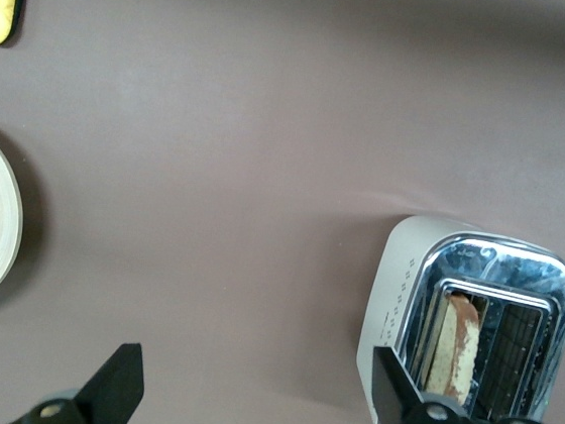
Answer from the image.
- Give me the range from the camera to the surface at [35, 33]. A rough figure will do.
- approximately 0.54 meters
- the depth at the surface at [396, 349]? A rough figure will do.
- approximately 0.38 meters
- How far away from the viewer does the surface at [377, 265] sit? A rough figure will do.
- approximately 0.54 meters
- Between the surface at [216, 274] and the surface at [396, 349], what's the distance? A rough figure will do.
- approximately 0.28 meters
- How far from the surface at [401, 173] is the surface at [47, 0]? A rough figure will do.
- approximately 0.54 meters
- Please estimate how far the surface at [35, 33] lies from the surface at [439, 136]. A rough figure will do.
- approximately 0.57 meters
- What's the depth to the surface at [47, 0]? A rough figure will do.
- approximately 0.53 meters
